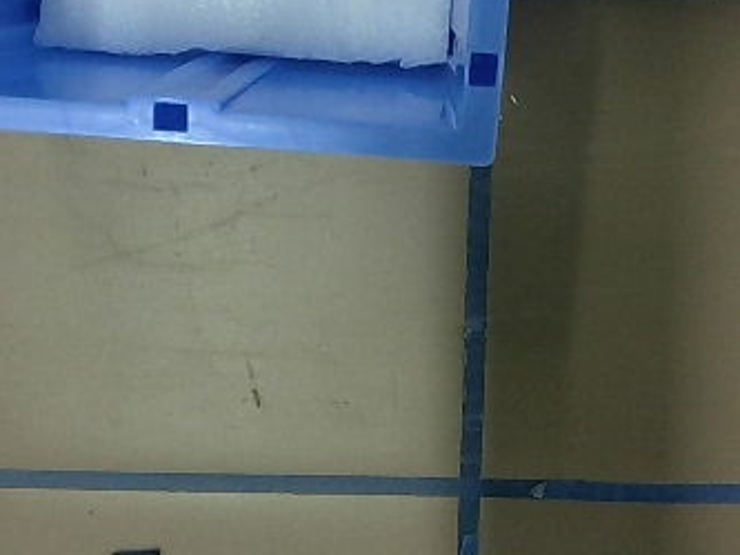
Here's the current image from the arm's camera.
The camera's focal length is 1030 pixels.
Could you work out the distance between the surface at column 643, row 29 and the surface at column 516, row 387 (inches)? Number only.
6.9
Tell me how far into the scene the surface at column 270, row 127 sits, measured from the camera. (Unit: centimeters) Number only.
31.6
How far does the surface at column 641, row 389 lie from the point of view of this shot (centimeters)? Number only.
48.9
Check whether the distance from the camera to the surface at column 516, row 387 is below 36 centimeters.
Nope.
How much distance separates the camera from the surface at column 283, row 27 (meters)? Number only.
0.412
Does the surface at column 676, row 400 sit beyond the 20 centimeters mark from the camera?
Yep.
